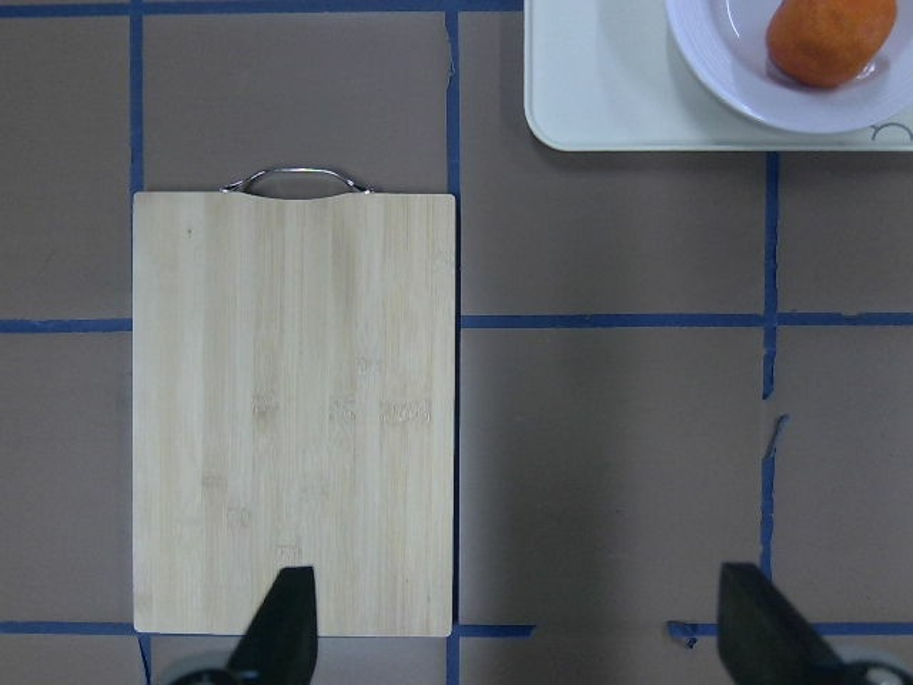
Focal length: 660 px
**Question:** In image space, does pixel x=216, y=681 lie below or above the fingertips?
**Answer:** Pixel x=216, y=681 appears below the fingertips in the picture.

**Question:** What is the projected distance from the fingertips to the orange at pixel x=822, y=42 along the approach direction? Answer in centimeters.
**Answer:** It's 30.8 cm.

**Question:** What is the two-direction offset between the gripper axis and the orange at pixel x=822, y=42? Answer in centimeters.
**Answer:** Shift 22.6 cm to the right and 22.6 cm up.

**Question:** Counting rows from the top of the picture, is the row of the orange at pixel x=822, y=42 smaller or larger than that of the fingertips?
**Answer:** The row number is smaller for the orange at pixel x=822, y=42.

